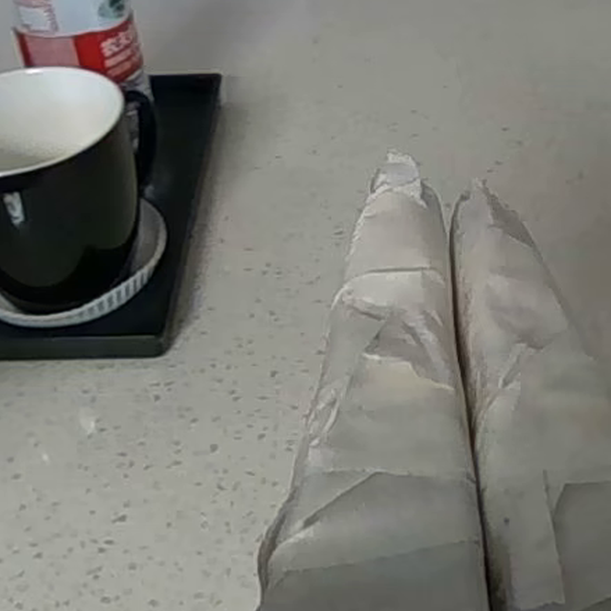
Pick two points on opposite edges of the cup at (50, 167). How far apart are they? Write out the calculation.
True size ≈ 11.2 cm
Opposite edges: (2, 74), (111, 286)
Apparent size = √((111 - 2)² + (286 - 74)²) = 238 px
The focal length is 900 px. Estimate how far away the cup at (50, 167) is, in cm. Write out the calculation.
Distance = focal length · true size / apparent size = 900 · 11.2 / 238 = 42.4 cm
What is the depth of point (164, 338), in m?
0.413
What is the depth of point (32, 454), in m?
0.375
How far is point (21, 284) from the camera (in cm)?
40.9
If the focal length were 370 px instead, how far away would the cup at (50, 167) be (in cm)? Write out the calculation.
Distance = focal length · true size / apparent size = 370 · 11.2 / 238 = 17.4 cm
